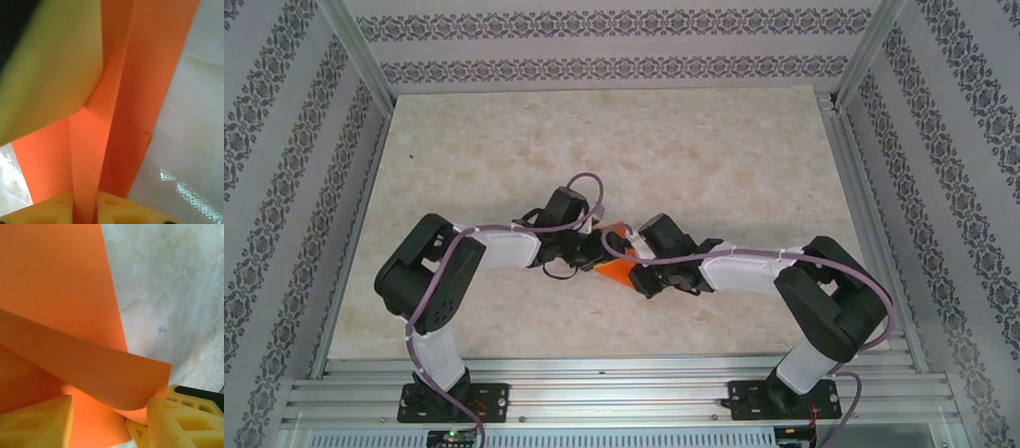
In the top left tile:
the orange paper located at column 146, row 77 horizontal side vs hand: Right
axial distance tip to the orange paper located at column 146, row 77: 2.3 cm
